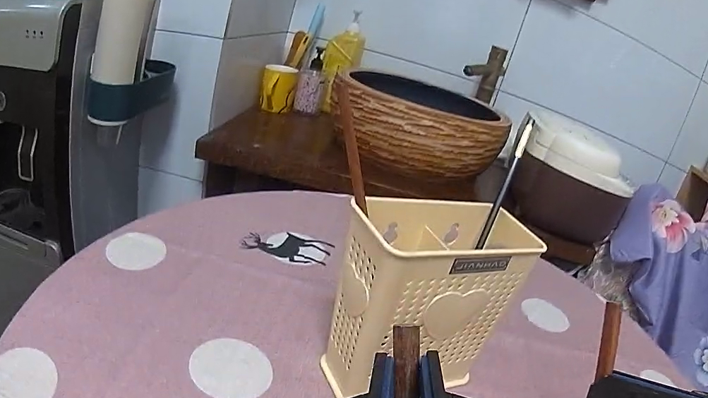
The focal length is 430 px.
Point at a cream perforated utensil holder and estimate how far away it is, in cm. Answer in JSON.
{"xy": [434, 296], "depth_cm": 28.8}
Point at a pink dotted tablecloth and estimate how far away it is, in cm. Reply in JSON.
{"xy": [138, 332], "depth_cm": 31.5}
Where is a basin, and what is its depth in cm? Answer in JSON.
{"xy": [426, 128], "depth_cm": 72.0}
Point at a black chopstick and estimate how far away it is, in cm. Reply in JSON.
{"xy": [493, 214], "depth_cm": 35.7}
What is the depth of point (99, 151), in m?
0.614
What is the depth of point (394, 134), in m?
0.735
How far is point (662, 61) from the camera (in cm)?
100.3
